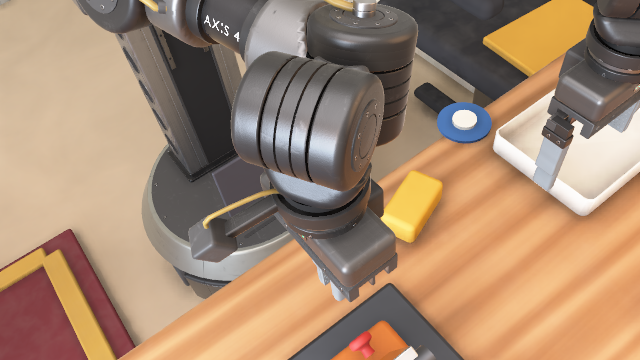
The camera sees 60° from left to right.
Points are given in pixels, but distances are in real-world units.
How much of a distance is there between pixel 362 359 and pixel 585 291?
285mm

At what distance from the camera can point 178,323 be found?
2.257 feet

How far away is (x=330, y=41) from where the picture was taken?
0.346 m

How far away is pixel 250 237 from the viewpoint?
4.275ft

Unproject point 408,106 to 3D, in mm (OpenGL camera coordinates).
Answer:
(297, 247, -1854)

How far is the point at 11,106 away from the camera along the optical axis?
2.057m

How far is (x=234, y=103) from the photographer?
31.1 cm

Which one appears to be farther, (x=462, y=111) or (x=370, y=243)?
(x=462, y=111)

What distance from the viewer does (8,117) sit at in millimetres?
2022

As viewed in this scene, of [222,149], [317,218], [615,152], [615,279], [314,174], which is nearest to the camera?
[314,174]

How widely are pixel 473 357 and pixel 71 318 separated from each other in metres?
1.194

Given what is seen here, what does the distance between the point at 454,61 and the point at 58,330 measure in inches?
47.80

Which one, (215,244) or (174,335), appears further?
(174,335)

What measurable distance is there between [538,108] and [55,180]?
1.560m

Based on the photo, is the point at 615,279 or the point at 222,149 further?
the point at 222,149

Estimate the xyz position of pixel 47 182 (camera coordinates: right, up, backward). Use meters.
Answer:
(-0.895, -0.008, -1.812)

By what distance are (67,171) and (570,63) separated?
169.8 cm

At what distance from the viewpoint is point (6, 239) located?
5.542 feet

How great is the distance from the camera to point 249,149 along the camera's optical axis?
31.9cm

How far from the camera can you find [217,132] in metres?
1.380

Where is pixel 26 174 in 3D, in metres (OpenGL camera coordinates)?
(-0.980, 0.018, -1.843)

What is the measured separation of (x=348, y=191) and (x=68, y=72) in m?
2.100

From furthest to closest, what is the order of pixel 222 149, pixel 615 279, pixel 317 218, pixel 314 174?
pixel 222 149 → pixel 615 279 → pixel 317 218 → pixel 314 174
